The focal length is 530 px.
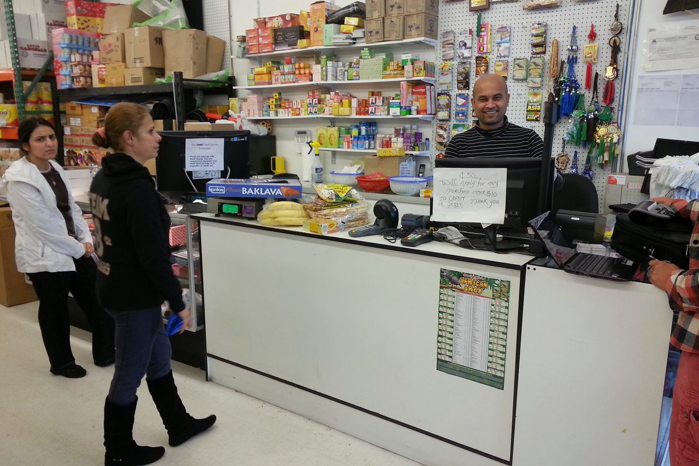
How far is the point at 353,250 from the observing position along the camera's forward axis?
92.4 inches

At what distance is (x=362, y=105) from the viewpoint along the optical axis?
4559 mm

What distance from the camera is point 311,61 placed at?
4.87m

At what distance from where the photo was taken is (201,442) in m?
2.52

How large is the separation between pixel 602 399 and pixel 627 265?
0.47 m

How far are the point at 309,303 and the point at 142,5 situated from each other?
4563 millimetres

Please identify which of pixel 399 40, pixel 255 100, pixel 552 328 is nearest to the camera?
pixel 552 328

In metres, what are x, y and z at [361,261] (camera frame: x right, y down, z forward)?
(0.05, 0.12, 2.33)

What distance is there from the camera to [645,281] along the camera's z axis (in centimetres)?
169

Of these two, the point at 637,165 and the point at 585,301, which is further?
the point at 637,165

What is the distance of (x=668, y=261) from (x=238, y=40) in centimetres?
469

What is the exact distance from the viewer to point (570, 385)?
1849mm

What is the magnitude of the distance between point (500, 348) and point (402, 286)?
0.46 metres

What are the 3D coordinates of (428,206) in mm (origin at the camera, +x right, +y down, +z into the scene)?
(545, -182, 3676)

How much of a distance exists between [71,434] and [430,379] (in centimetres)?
178

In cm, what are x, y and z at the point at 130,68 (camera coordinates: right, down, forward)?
(-223, -168, 543)

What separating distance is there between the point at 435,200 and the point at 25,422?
235 cm

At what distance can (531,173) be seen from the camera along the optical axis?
204 centimetres

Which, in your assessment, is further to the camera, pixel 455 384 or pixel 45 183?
pixel 45 183

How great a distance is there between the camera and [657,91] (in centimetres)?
354

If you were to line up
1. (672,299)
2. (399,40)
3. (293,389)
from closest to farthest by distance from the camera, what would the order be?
1. (672,299)
2. (293,389)
3. (399,40)

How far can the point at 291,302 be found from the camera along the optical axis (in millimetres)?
2613

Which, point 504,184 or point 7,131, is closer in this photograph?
point 504,184
